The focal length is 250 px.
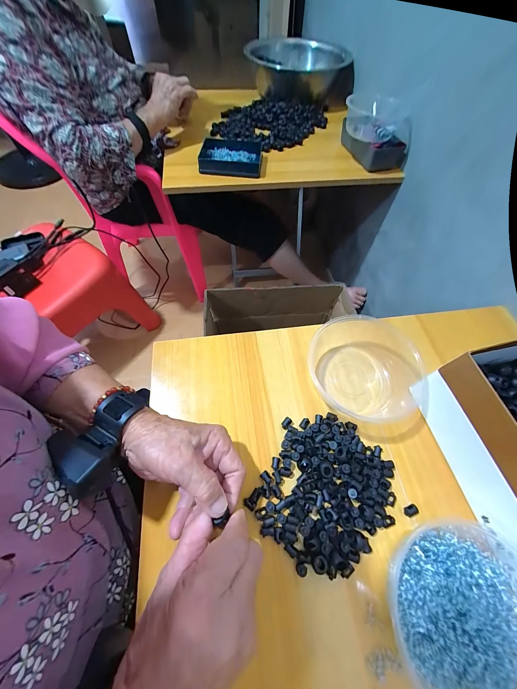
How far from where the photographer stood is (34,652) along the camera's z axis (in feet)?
0.61

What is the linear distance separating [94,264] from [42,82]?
35.9 centimetres

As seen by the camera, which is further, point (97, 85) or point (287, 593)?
point (97, 85)

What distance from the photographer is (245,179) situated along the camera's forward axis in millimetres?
601

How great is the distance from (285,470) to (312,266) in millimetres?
1134

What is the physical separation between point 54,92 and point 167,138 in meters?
0.24

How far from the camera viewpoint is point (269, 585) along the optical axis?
24.8cm

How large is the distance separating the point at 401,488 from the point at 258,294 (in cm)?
56.6

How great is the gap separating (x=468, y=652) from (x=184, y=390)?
0.37 meters

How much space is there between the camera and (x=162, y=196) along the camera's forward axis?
707mm

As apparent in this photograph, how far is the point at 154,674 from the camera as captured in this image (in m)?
0.15

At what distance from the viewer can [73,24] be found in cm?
49.2

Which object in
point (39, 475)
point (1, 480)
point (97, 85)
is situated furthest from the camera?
point (97, 85)

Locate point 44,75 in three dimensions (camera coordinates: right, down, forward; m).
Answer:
(-0.397, -0.500, 0.464)

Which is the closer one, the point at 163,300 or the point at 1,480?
the point at 1,480

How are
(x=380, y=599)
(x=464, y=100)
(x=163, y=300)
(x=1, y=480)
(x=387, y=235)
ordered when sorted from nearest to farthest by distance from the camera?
(x=1, y=480) → (x=380, y=599) → (x=464, y=100) → (x=387, y=235) → (x=163, y=300)

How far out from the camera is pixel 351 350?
0.38 metres

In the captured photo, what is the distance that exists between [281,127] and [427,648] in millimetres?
989

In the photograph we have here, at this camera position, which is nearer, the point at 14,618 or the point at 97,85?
the point at 14,618

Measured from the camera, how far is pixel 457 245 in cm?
52.9

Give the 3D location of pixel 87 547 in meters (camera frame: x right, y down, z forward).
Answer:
(-0.165, 0.195, 0.241)

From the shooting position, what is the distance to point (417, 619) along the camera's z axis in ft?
0.72

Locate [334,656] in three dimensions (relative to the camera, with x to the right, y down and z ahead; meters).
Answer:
(0.069, 0.284, 0.228)
